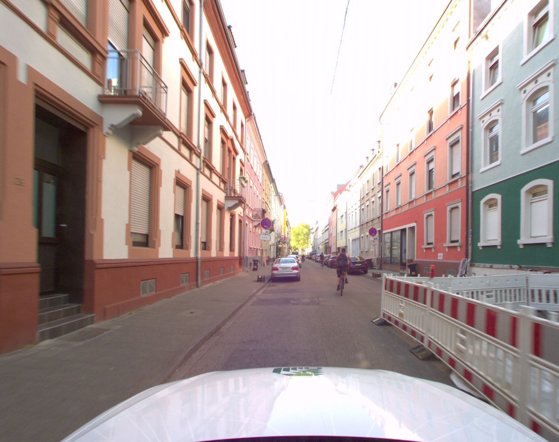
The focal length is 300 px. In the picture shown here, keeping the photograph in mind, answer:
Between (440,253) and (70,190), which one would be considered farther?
(440,253)

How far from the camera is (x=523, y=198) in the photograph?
1039cm

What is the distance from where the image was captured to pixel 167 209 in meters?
9.41

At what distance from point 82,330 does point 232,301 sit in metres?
4.32

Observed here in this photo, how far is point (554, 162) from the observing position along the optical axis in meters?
9.22

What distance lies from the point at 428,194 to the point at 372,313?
1341cm

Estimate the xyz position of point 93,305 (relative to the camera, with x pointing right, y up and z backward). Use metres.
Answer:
(-3.63, -1.65, -5.92)

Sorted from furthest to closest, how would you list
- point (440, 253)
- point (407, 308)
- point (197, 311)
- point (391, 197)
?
point (391, 197)
point (440, 253)
point (197, 311)
point (407, 308)

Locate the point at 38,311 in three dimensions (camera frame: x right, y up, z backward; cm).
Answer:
(-364, -137, -462)

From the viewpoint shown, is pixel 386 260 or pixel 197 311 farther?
pixel 386 260

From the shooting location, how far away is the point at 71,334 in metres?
5.12

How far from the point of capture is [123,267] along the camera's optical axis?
688 cm

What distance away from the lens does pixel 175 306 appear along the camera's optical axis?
794 cm

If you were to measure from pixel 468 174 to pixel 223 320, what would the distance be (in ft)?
43.2

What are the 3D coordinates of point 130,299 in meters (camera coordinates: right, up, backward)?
(-3.48, -1.83, -7.10)

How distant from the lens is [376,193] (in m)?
30.5

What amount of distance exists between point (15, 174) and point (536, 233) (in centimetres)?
1362

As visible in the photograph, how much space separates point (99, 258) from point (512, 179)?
13336mm

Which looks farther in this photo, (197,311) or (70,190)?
(197,311)

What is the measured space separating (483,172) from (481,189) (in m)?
0.69

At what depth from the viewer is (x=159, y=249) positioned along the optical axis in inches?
346

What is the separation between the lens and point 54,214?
6.09 meters

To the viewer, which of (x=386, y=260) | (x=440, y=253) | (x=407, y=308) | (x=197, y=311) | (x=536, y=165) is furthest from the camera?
(x=386, y=260)
